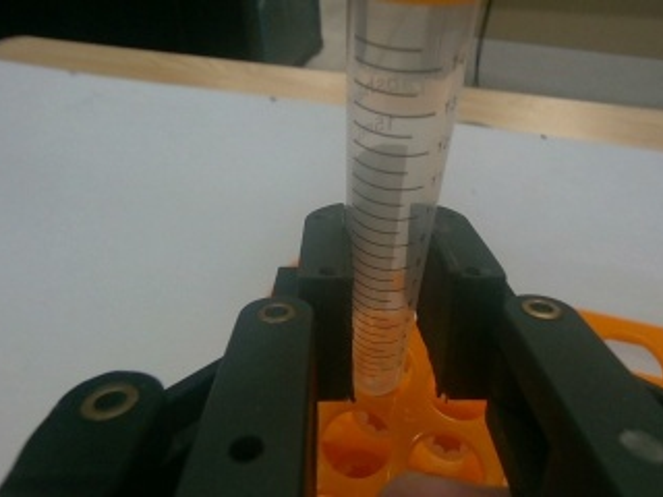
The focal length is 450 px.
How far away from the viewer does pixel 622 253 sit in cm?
21.7

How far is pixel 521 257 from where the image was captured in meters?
0.219

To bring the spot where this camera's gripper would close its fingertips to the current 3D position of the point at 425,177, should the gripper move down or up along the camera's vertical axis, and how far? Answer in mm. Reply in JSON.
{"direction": "up", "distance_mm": 20}

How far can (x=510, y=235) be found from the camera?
23.1 cm

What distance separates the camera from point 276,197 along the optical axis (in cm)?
26.5

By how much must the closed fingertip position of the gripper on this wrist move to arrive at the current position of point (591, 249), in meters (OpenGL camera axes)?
(0.118, 0.008, -0.109)

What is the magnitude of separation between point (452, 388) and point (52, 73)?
1.520 feet

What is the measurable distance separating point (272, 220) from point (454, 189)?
0.107 meters

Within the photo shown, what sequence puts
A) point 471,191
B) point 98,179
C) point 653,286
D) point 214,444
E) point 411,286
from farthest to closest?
point 98,179 > point 471,191 > point 653,286 > point 411,286 > point 214,444

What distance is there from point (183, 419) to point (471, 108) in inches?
14.01

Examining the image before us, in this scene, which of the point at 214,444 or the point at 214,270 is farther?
the point at 214,270

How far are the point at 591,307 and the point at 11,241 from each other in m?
0.296

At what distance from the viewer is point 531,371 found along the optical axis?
2.43 inches

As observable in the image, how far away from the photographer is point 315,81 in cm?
41.2

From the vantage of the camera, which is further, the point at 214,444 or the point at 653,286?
the point at 653,286

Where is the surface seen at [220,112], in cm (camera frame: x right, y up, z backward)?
(-8.3, 10.2, -34.2)

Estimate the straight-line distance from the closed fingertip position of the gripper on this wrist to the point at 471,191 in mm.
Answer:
167

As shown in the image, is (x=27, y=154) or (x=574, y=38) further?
(x=574, y=38)

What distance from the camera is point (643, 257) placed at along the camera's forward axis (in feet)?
0.701

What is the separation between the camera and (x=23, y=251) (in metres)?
0.243

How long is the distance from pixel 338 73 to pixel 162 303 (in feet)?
0.971

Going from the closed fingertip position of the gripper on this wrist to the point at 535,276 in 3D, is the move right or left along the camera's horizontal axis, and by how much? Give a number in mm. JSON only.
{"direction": "right", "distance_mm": 84}

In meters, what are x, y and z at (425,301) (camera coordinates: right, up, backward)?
(0.019, -0.011, -0.092)

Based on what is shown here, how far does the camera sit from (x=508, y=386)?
74 mm

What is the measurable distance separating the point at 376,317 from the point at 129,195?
0.226 metres

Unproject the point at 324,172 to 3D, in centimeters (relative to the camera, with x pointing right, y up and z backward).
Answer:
(-0.4, 4.7, -27.9)

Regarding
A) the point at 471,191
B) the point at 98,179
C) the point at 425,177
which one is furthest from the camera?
the point at 98,179
